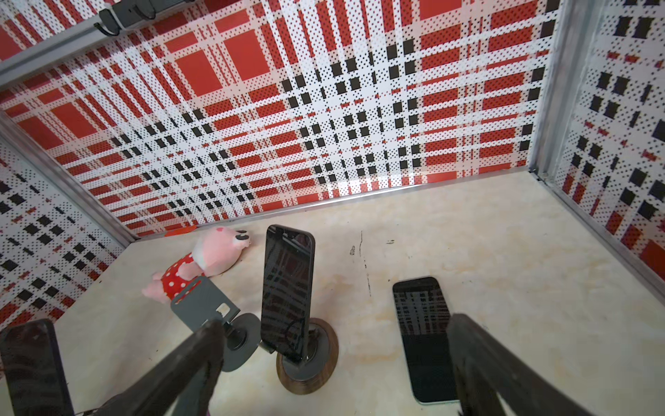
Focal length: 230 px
**Tell me the sideways offset of the stand near (306, 377) relative to the end effector.**
Taken left-right from the claw, the stand near (306, 377) is located 3.9 centimetres to the left.

**How far laterally do the gripper fingers have to travel to be aligned with the phone near (289, 244)?**
I need to move sideways to line up with the phone near (289, 244), and the move is 5.3 centimetres to the left.

**Determine whether the pink plush toy near (213, 256) is within 30 centimetres of the end-effector fingertips.**
Nope

**Camera distance of the phone near (289, 244)?**
The range from the camera to the phone near (289, 244) is 27.6 centimetres.

**How far vertically does the stand near (306, 377) sit from the gripper's forward line, in the gripper's own frame?**
The up/down offset of the stand near (306, 377) from the tool axis, in the tool frame, is 24.6 centimetres down.

**how far do the fingers have to go forward to get to the stand near (306, 377)**
In the pointing direction, the distance still to close between the jaws and the stand near (306, 377) is 11.8 centimetres.

